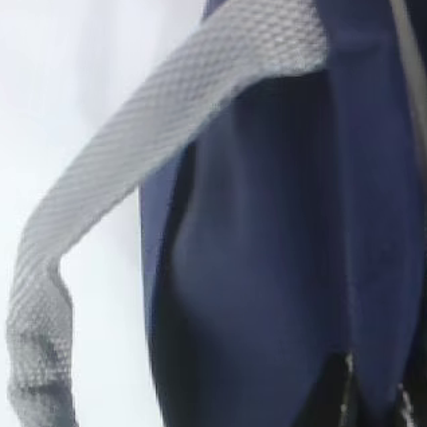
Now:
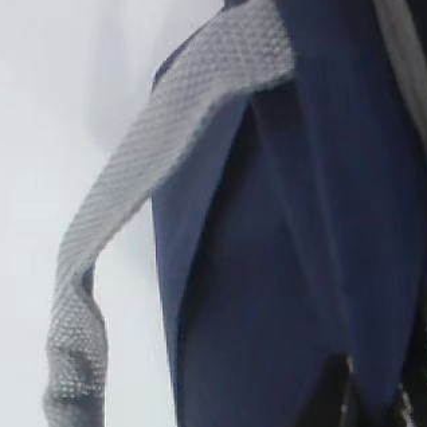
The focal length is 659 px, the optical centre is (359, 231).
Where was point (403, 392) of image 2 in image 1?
on the gripper
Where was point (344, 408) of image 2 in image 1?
on the gripper
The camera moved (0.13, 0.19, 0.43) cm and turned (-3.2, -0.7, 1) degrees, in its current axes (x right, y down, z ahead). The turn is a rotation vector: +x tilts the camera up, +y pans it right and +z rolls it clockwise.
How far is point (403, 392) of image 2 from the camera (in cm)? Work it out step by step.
In image 1: it moves with the camera, so can't triangulate
Depth ≈ 10.3 cm
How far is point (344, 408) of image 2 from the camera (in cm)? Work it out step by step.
In image 1: it moves with the camera, so can't triangulate
Depth ≈ 9.5 cm
